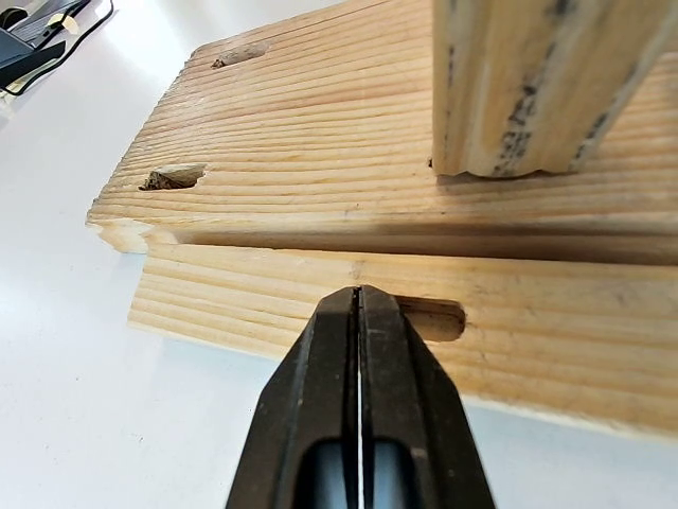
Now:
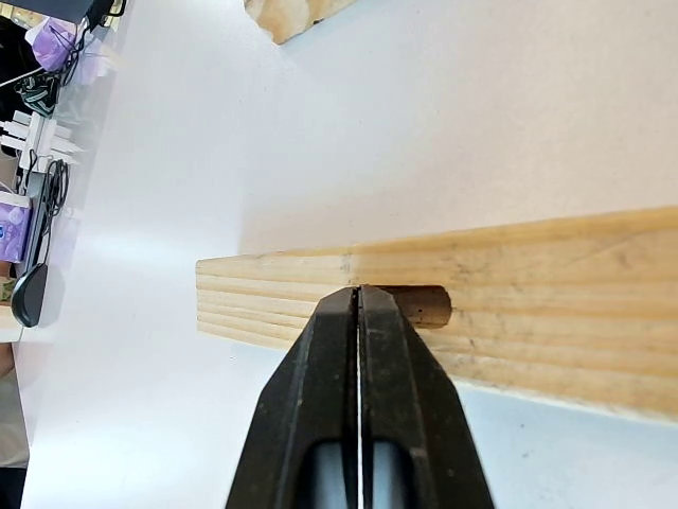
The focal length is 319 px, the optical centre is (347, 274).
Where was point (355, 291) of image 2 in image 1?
on the gripper
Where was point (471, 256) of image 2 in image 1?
moved
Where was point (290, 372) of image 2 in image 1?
on the gripper
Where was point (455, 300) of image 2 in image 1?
moved
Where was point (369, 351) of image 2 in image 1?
on the gripper
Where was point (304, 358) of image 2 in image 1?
on the gripper
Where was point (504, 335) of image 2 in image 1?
moved
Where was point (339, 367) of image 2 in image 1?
on the gripper
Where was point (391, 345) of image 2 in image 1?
on the gripper
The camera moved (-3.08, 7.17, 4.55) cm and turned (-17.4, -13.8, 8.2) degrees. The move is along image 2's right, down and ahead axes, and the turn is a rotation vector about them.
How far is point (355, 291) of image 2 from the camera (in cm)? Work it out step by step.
Match in image 1: it moves with the camera, so can't triangulate
Depth by eye ≈ 8.5 cm
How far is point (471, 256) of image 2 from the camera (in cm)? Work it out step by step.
Match in image 1: it moved, so can't triangulate
Depth by eye ≈ 8.2 cm
